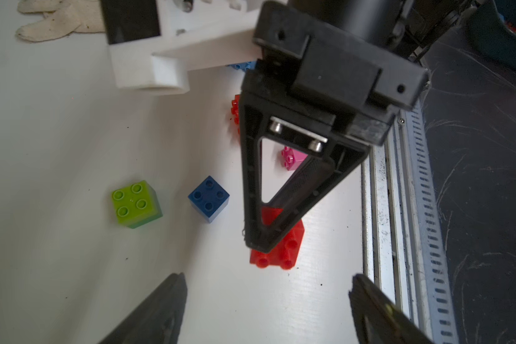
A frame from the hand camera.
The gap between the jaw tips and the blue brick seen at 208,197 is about 14 centimetres.
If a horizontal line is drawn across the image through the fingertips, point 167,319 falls below it.
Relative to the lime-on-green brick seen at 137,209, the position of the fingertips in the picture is lower.
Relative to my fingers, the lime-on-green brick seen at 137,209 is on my left.
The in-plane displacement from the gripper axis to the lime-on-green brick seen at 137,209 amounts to 13 centimetres left and 4 centimetres down.
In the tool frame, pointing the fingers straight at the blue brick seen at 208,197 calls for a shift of 6 centimetres left and 4 centimetres down.
